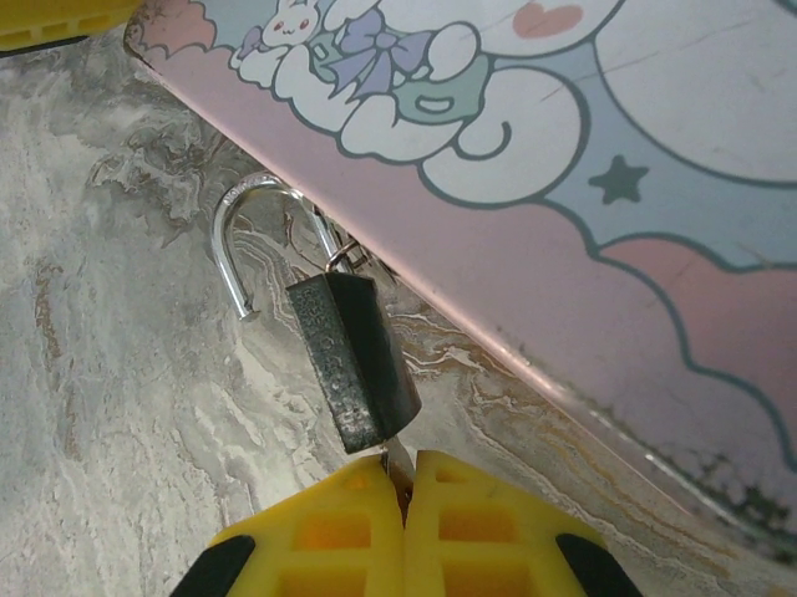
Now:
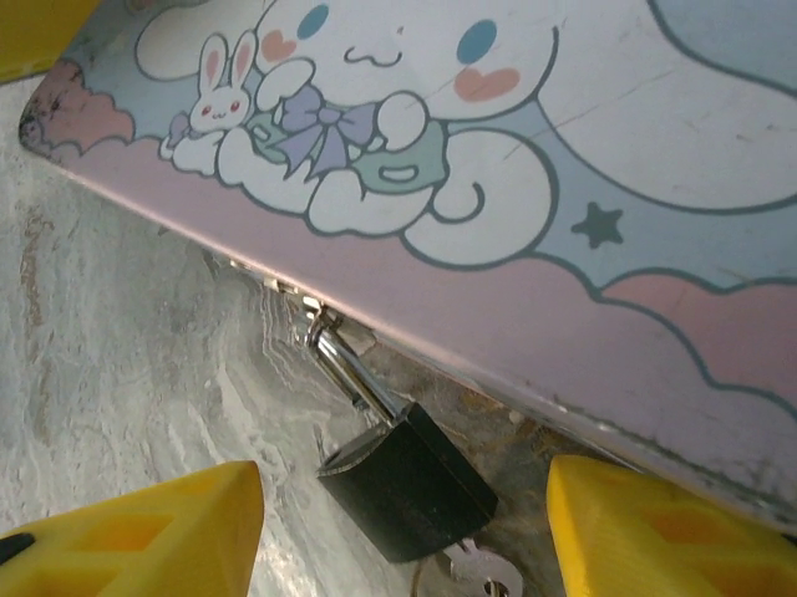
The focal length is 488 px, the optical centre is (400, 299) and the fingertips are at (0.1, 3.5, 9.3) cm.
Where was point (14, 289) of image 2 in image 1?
[30, 332]
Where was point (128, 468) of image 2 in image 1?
[161, 457]
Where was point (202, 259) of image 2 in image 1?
[205, 256]
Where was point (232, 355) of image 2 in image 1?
[246, 328]
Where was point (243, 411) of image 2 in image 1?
[264, 373]
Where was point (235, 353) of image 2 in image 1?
[249, 326]
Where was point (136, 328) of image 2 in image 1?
[152, 333]
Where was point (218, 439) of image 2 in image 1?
[244, 406]
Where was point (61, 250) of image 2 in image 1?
[72, 287]
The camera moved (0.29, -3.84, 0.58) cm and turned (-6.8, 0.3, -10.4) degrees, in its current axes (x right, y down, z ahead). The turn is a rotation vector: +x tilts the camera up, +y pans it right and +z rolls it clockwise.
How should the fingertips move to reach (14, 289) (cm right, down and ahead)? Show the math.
Same point in image 1: (30, 332)
Lens distortion: small
Corrected for the turn = (30, 332) rotated by (6.8, -0.3, 10.4) degrees = (29, 206)
Parallax in y = 206 - 289 = -83 px
Pixels from centre = 206 - 299 = -93 px
Depth = (focal length · move down - pixels from centre · move ahead) / parallax = (488 · (-3.84) - (-93) · 0.58) / (-83) = (-1873.92 - (-53.94)) / (-83) = -1819.98 / (-83) = 21.9 cm
Right of the camera ≈ -17.6 cm
Down from the camera ≈ -0.5 cm
From the fingertips = (right, down, depth) - fingertips = (-17.6, -0.5, 21.9) - (0.1, 3.5, 9.3) = (-17.7, -4.0, 12.6) cm
Between the fingers? no
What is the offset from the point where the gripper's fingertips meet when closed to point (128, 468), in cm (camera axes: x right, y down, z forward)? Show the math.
Same point in image 1: (161, 457)
Lens distortion: small
Corrected for the turn = (161, 457) rotated by (6.8, -0.3, 10.4) degrees = (145, 351)
Parallax in y = 351 - 468 = -117 px
Pixels from centre = 351 - 299 = 52 px
Depth = (focal length · move down - pixels from centre · move ahead) / parallax = (488 · (-3.84) - 52 · 0.58) / (-117) = (-1873.92 - 30.16) / (-117) = -1904.08 / (-117) = 16.3 cm
Right of the camera = (x - centre x) · depth / focal length = (128 - 400) · 16.3 / 488 = -9.1 cm
Down from the camera = (y - centre y) · depth / focal length = (468 - 299) · 16.3 / 488 = 5.6 cm
From the fingertips = (right, down, depth) - fingertips = (-9.1, 5.6, 16.3) - (0.1, 3.5, 9.3) = (-9.2, 2.1, 7.0) cm
Between the fingers? no
